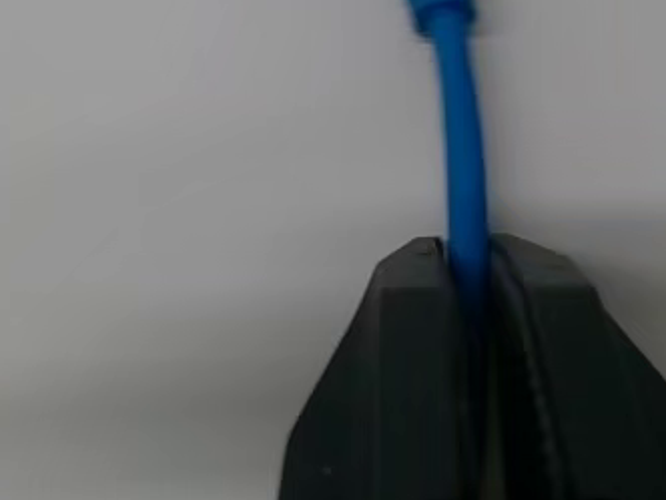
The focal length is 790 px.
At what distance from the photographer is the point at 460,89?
0.313 ft

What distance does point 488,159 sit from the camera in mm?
101

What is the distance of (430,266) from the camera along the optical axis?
8.2 cm

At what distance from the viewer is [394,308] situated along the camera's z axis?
7.4 cm

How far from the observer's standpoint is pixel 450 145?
9.2 cm

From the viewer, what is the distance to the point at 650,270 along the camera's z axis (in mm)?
96

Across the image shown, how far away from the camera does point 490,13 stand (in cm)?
10.6

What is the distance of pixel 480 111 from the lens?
0.103m

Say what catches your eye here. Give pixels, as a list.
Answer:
- thin light-blue network cable [452, 121]
